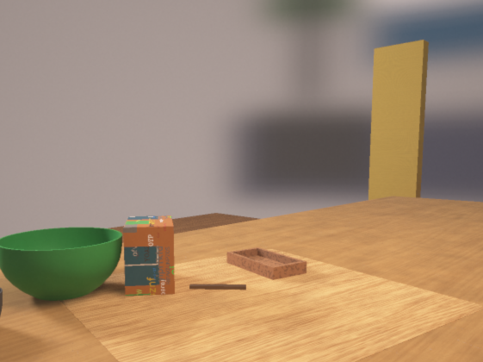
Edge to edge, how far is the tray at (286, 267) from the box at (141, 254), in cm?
9.7
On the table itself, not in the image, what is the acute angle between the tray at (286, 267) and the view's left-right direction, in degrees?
54
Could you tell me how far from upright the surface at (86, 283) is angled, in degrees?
37
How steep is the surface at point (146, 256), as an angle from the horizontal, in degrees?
90
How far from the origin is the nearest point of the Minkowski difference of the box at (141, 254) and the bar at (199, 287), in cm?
1.8
